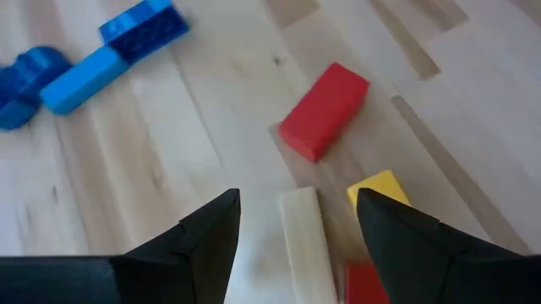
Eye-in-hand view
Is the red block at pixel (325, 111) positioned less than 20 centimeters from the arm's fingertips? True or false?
True.
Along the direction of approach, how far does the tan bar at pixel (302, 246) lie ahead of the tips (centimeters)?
About 5.4 centimeters.
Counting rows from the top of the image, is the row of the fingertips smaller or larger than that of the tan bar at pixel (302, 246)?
Smaller.
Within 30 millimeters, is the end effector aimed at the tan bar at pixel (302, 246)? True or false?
False.
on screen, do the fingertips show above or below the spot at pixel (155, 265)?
Above.
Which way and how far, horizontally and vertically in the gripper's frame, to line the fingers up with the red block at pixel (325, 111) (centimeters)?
Right: 2.4 centimeters, up: 2.2 centimeters.
